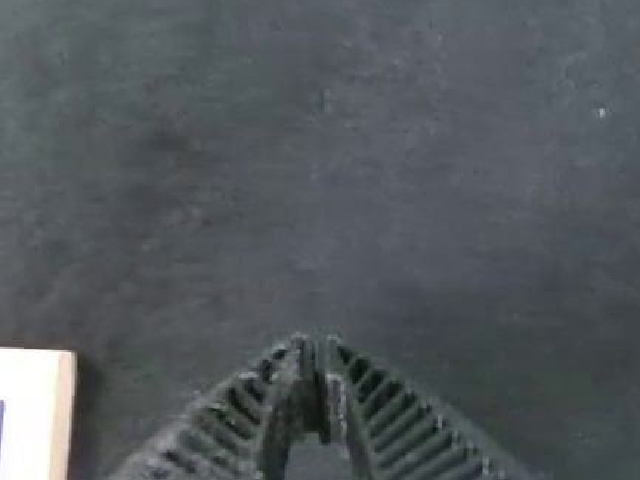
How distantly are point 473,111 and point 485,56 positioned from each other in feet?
0.044

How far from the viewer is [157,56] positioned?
0.163m

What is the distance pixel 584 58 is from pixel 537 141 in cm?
2.3

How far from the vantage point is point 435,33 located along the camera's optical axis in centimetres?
15.9

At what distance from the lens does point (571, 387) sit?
144 millimetres

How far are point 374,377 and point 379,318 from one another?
0.035 m

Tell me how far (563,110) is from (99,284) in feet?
0.373

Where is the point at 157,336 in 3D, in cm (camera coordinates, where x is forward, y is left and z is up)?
(15.3, 3.6, -2.2)

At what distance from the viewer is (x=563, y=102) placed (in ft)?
0.507

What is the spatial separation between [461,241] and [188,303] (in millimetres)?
64

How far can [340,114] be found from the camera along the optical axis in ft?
0.518

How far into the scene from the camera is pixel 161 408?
0.495ft

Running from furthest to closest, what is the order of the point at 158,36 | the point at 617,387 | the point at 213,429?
the point at 158,36 > the point at 617,387 > the point at 213,429

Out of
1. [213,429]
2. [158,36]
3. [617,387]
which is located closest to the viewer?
[213,429]

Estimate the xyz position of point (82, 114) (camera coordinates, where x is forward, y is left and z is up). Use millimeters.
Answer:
(162, 55, 29)

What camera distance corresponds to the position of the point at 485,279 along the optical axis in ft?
0.491

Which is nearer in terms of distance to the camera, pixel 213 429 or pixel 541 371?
pixel 213 429

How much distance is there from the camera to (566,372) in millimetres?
145

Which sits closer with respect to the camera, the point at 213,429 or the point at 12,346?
the point at 213,429

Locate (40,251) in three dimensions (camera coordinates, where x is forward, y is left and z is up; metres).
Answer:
(0.158, 0.063, -0.003)

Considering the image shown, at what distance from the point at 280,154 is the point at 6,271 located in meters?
0.067

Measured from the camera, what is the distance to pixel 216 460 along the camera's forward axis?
95 mm
